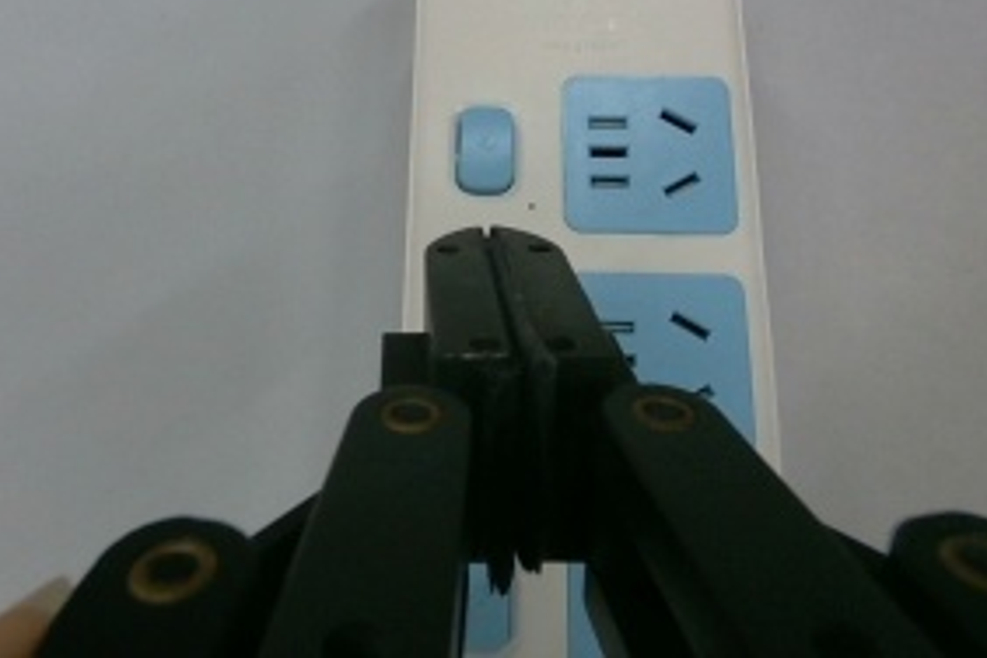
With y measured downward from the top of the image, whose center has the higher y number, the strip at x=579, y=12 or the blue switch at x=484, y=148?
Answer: The blue switch.
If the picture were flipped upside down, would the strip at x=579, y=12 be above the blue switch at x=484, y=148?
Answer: No.
